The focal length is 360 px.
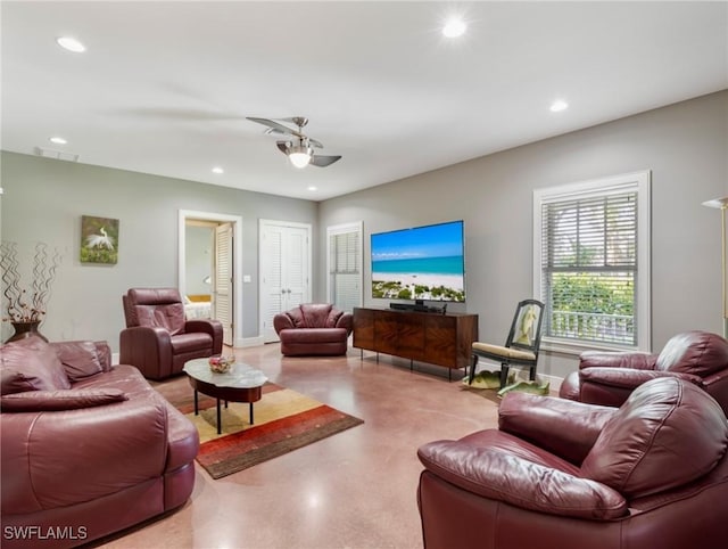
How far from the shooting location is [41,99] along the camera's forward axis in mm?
3066

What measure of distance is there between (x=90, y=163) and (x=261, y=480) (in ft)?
15.9

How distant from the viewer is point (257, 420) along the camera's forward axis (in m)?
3.07

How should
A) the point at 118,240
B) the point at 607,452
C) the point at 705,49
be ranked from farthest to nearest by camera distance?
the point at 118,240, the point at 705,49, the point at 607,452

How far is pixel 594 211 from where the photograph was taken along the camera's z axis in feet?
12.1

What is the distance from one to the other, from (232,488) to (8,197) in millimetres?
4699

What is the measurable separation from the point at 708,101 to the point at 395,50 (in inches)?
107

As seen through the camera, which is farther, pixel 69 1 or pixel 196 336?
pixel 196 336

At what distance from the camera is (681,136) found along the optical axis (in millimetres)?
3162

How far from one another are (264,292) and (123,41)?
4649 millimetres

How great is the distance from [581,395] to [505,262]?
2167 millimetres

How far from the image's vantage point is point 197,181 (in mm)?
5820

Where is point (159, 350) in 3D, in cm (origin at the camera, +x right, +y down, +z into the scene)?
(-231, 86, 412)

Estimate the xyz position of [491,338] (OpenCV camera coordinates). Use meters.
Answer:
(1.59, 0.80, 4.53)

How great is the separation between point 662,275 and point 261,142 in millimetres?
4175

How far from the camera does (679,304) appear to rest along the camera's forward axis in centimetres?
319

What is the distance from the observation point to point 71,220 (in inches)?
188

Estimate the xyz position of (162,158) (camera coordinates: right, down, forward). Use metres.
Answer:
(-2.58, -1.48, 4.67)

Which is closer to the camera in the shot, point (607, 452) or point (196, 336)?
point (607, 452)

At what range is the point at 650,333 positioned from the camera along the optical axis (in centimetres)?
334

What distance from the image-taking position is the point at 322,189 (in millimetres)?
6320

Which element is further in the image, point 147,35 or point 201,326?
point 201,326

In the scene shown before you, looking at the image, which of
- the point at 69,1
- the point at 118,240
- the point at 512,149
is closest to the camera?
the point at 69,1
